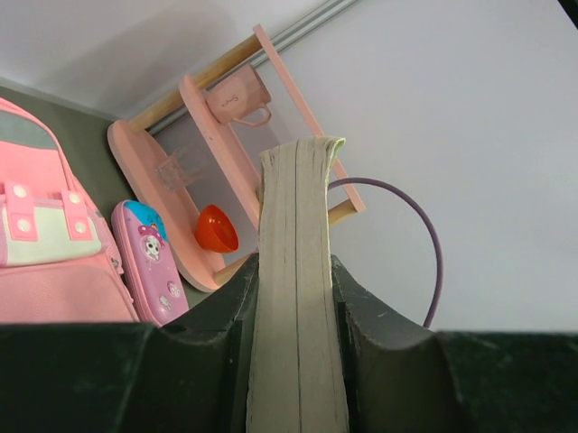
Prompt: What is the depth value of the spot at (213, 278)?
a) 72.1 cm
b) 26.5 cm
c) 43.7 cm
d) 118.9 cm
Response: a) 72.1 cm

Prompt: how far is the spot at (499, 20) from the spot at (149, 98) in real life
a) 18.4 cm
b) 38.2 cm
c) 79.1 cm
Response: c) 79.1 cm

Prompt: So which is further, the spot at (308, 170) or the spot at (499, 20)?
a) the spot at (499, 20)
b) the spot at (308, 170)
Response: a) the spot at (499, 20)

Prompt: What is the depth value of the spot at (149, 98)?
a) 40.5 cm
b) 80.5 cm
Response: b) 80.5 cm

